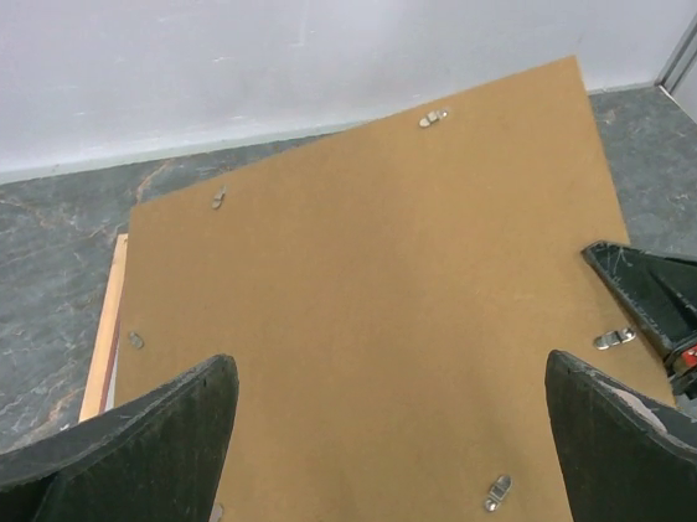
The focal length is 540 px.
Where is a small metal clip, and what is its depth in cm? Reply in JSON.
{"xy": [502, 484], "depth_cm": 30.1}
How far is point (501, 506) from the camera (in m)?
0.297
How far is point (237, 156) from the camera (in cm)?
67.4
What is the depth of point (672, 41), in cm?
84.5
